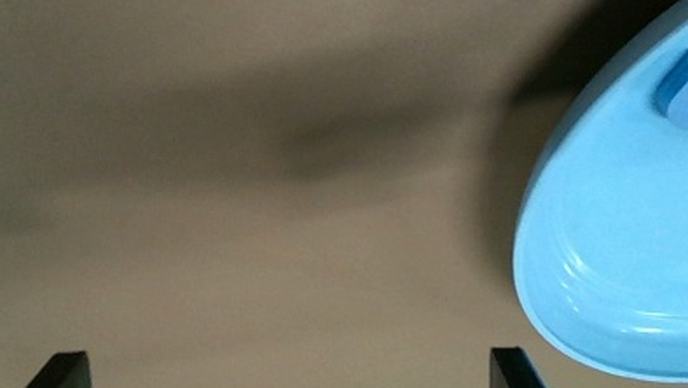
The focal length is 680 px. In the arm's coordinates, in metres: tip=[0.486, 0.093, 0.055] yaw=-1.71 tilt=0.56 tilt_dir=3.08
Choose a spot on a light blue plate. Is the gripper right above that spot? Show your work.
Light blue plate: pixel (685, 257)
Where the gripper would land: (289, 185)
Error right in the picture ≈ 0.139 m
Error up in the picture ≈ -0.044 m
Picture right, in the arm's axes = (cos(yaw), sin(yaw)) = (cos(-1.71), sin(-1.71)) = (-0.139, -0.990)
Picture up, in the arm's axes = (-sin(yaw), cos(yaw)) = (0.990, -0.139)
Move = error right · picture right + error up · picture up = 0.139 · (-0.139, -0.990) + (-0.044) · (0.990, -0.139) = (-0.063, -0.131) m
Target = tip + move = (0.486, 0.093) + (-0.063, -0.131) = (0.423, -0.038) m
Length of the move = √((-0.063)² + (-0.131)²) = 0.145 m
Lined up (within 0.02 m)? 0.145 ≥ 0.02, so no
